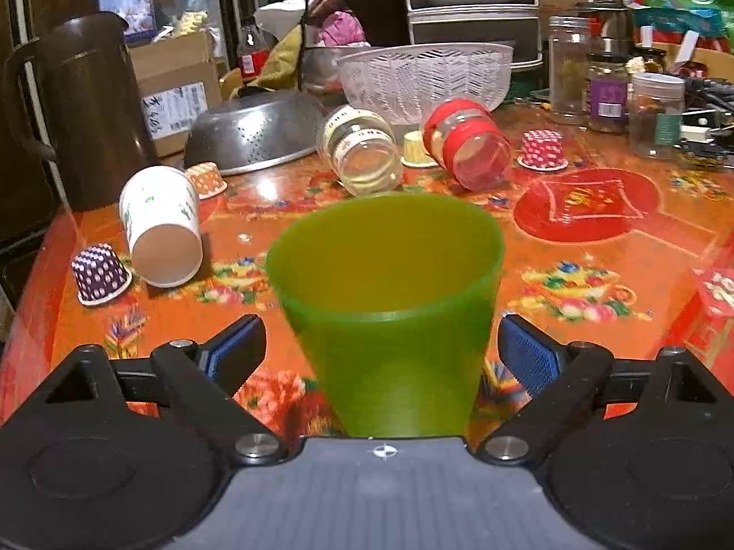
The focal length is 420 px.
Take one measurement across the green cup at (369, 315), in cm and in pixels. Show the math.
True span ≈ 5.7 cm
Opposite edges: (286, 315), (493, 315)
Span in pixels = 493 − 286 = 207 px
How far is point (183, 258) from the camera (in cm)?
27.3
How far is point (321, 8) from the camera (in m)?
0.71
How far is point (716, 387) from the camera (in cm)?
6.7
